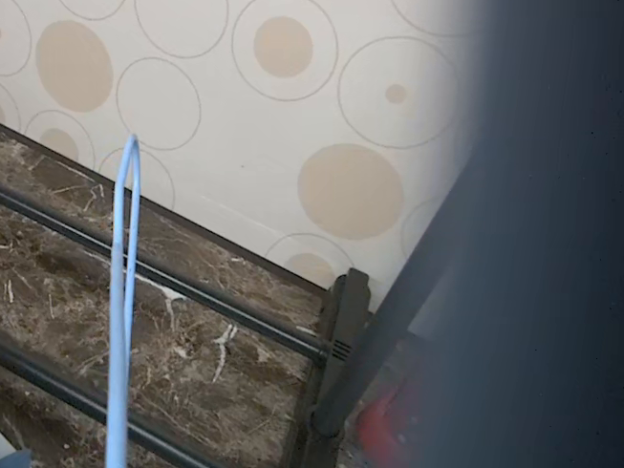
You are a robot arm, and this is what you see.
Please report the distance between the lens and point (164, 74). About 676 mm from the camera.
please estimate depth for point (24, 310) The camera is 553 mm from point (24, 310).
Guess how far point (83, 438) is from the lens. Point (83, 438) sits about 494 mm away.
I'm wondering how far point (24, 310) is from point (184, 285). 156 mm or so.
does the camera sit more than 500 mm from point (29, 18)
(yes/no) Yes.
Which lies at a shorter distance from the camera: point (142, 455) or point (184, 285)? Point (142, 455) is in front.
If I'm looking through this camera, how far away is point (94, 149)? Maybe 744 mm.
